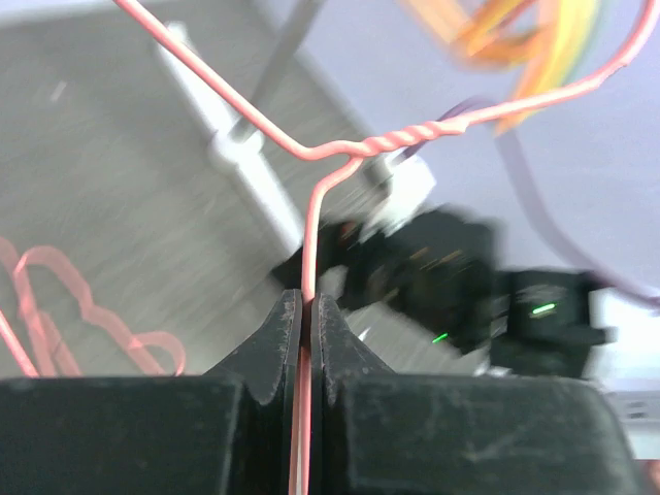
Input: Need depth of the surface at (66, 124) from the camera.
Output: The range from the camera to the surface at (66, 124) is 48 centimeters.
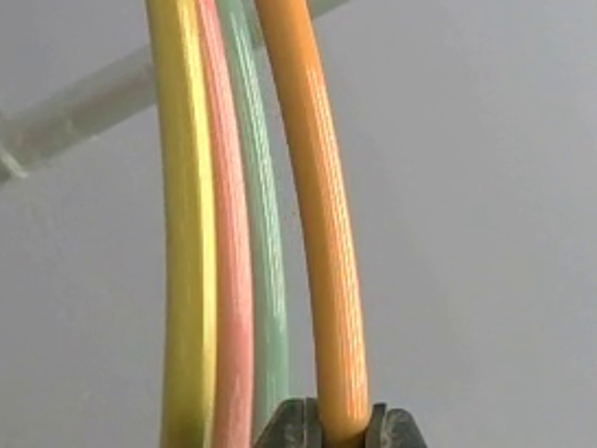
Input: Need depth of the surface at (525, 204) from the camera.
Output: The range from the camera to the surface at (525, 204) is 68 centimeters.
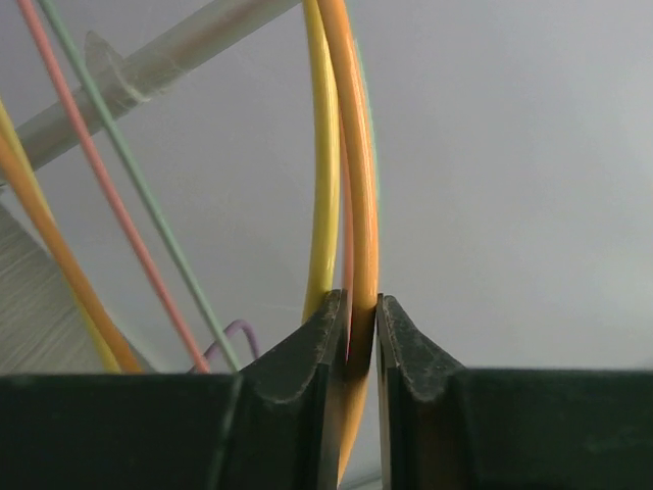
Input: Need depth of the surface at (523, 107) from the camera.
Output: The range from the camera to the surface at (523, 107) is 53 centimeters.
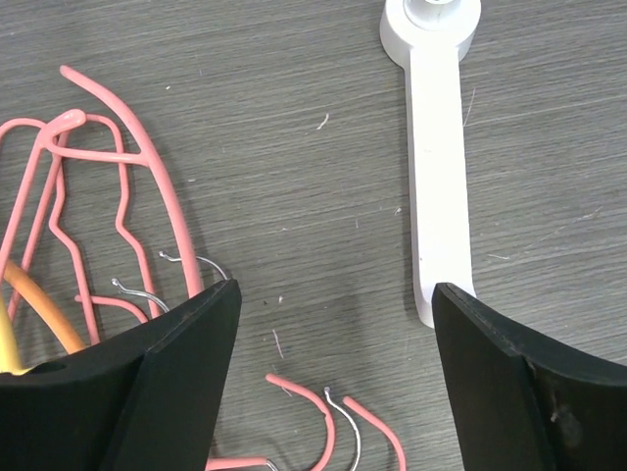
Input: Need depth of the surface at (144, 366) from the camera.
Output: The range from the camera to the surface at (144, 366) is 8 centimeters.
